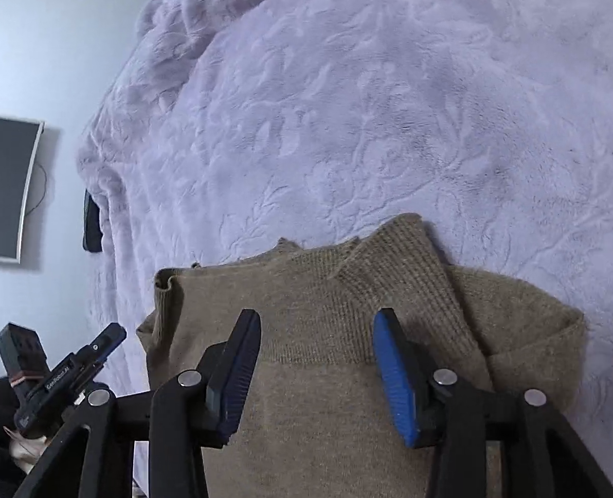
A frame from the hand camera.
> What depth does the camera see pixel x=90, y=301 at? Round it.
28 inches
> What's the camera's distance to pixel x=116, y=203? Round it.
20 inches
> camera to pixel x=176, y=147 distance pls
Round it.
15 inches
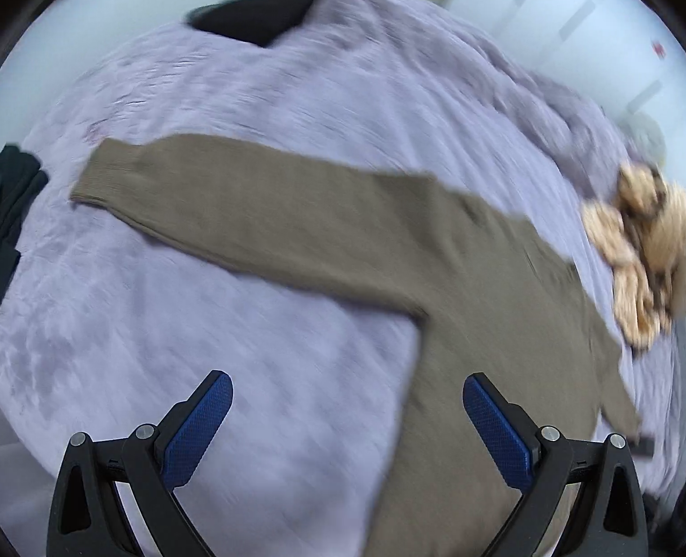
> What depth does the camera see pixel x=357, y=481 at? Round it.
7 inches
> What's the camera's distance to pixel x=368, y=508? Round it.
6 inches
> camera to pixel x=253, y=94 distance pls
Round it.
10 inches
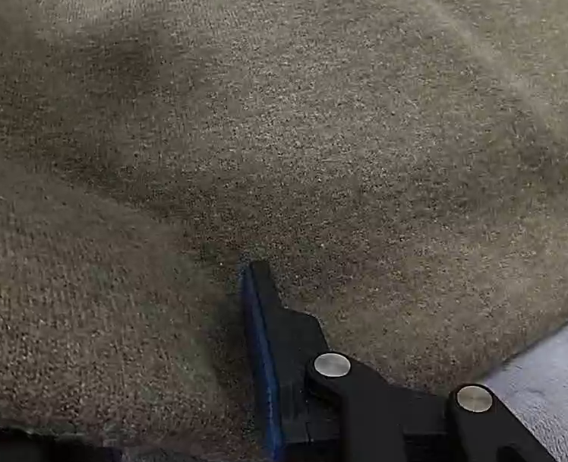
> What depth does the camera see pixel x=33, y=21 at? Round it.
5 inches
> What's the camera's distance to pixel x=351, y=202? Round it.
5 inches
> camera to pixel x=131, y=87 distance pls
Round it.
6 inches
